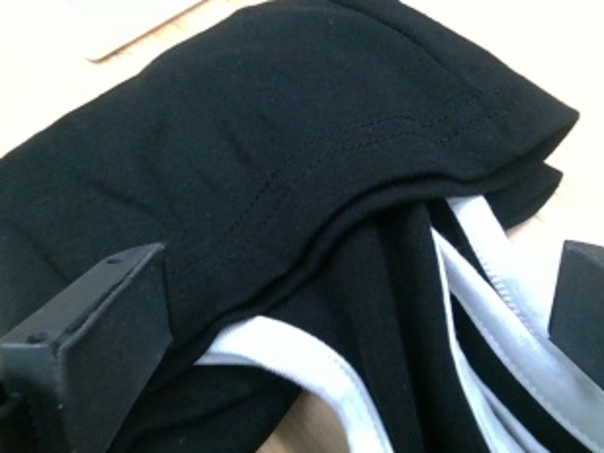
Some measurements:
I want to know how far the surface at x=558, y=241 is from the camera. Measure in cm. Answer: 14.0
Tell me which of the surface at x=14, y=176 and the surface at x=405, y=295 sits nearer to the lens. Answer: surface at x=405, y=295
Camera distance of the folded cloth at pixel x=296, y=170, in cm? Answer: 10.5
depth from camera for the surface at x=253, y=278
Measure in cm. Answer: 10.3
